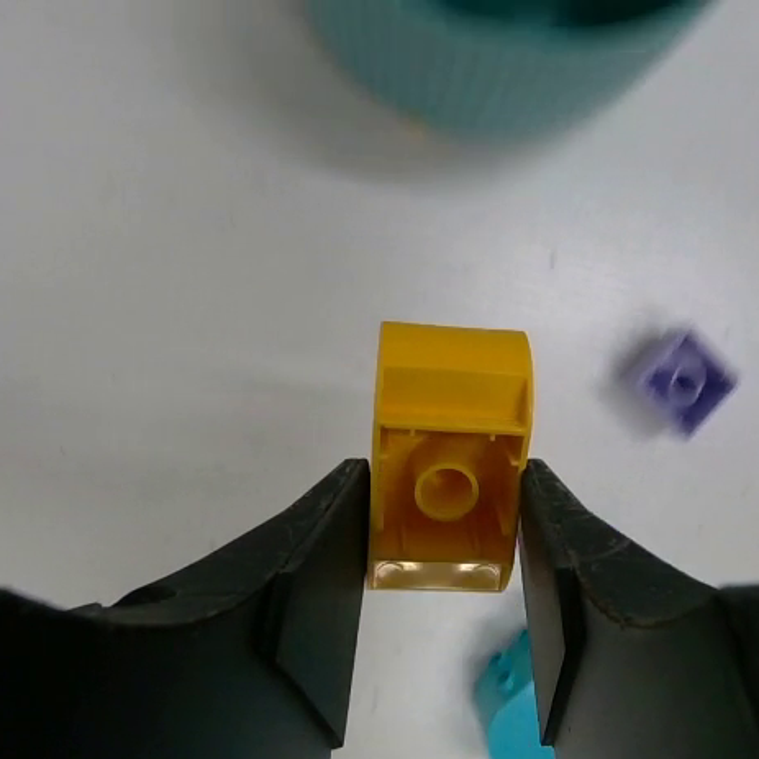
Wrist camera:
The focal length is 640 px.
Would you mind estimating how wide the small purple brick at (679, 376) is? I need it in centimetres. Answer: 3.5 cm, roughly.
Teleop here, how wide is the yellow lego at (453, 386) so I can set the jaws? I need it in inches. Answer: Somewhere near 1.2 in.
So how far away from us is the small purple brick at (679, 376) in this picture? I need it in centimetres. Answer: I'd say 25.2 cm.
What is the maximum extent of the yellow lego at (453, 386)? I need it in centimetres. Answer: It's 5.6 cm long.
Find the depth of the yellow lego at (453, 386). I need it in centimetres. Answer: Depth: 12.7 cm.
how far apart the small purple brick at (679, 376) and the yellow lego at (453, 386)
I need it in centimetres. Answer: Roughly 15.2 cm in a straight line.
